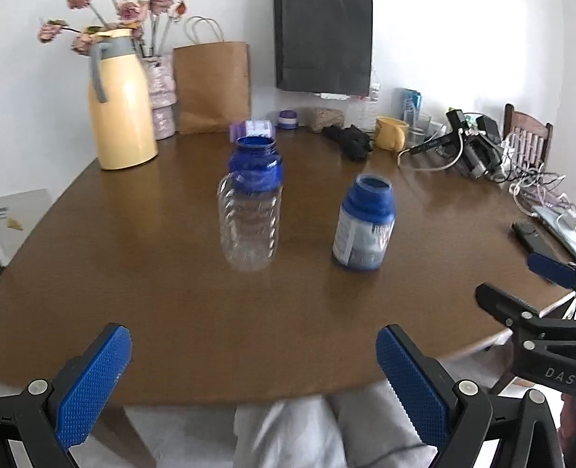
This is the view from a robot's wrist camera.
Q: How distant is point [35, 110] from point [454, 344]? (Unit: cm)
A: Approx. 119.9 centimetres.
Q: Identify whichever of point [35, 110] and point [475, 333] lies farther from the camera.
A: Point [35, 110].
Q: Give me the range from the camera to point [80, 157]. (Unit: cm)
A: Approx. 77.2 centimetres.
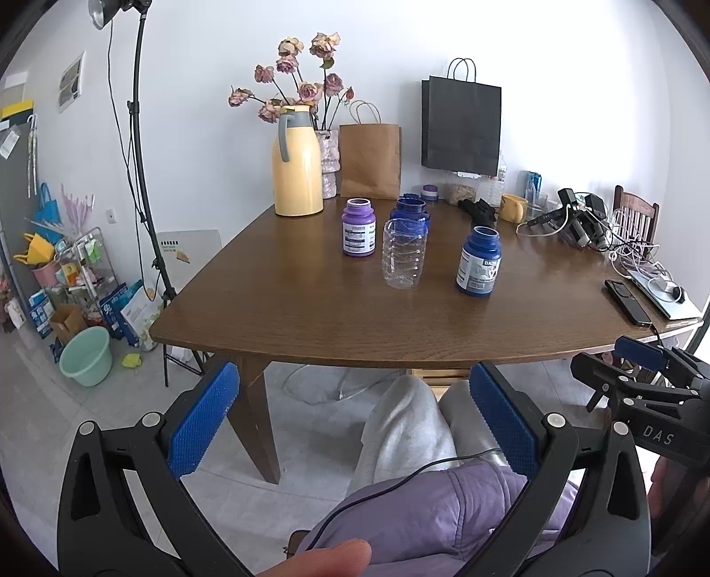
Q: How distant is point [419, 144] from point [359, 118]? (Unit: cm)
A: Approx. 23.1 centimetres.
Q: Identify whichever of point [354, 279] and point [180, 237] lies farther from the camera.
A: Point [180, 237].
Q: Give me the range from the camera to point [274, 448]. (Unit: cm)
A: Approx. 61.0 centimetres.
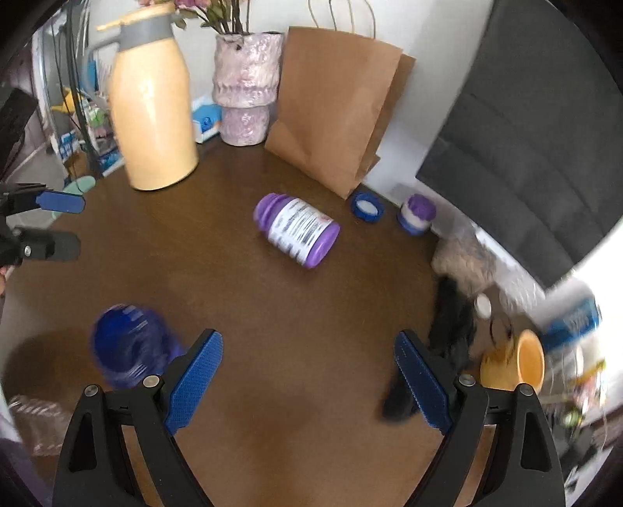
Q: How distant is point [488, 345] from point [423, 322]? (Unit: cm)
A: Approx. 13.4 centimetres.
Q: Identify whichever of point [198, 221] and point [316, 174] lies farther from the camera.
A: Point [316, 174].
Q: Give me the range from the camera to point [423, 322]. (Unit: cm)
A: Approx. 29.2 centimetres.
